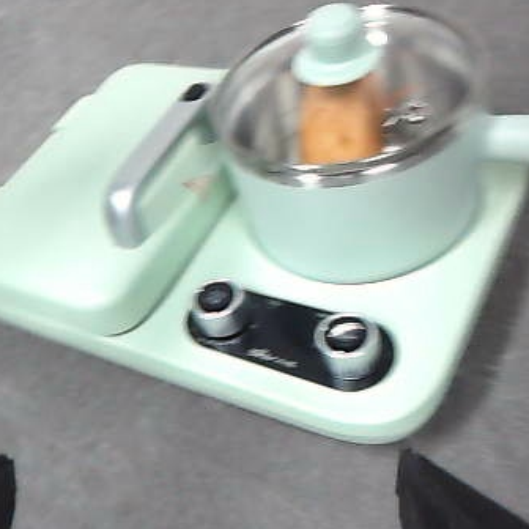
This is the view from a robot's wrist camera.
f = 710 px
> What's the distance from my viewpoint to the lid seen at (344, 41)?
approx. 384 mm
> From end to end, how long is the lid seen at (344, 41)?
approx. 151 mm
